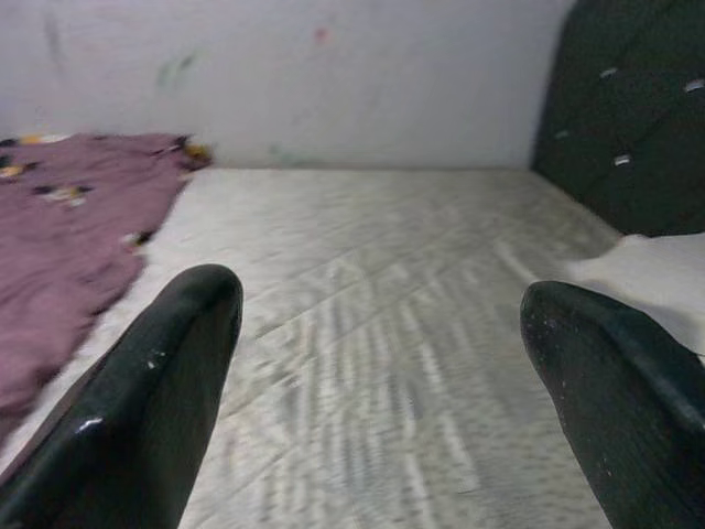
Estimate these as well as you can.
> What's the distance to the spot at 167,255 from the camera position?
0.906m
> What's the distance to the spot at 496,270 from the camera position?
0.914m
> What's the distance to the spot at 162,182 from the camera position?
1.192m
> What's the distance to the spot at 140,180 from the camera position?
1.188m
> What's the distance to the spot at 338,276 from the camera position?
0.863m
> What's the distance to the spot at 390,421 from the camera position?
0.566m
